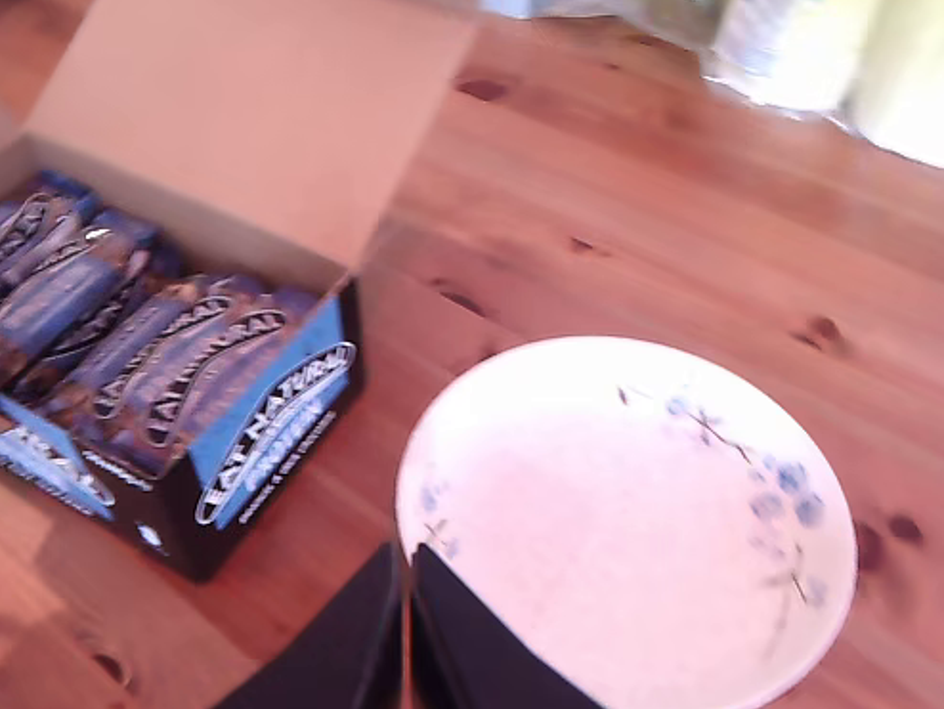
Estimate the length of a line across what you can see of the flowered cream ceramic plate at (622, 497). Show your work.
Real size ≈ 19.3 cm
Opposite edges: (465, 375), (818, 659)
Size in the image = √((818 - 465)² + (659 - 375)²) = 453 px
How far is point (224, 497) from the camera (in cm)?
37.9
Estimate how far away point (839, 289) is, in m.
0.509
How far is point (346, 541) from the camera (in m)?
0.414
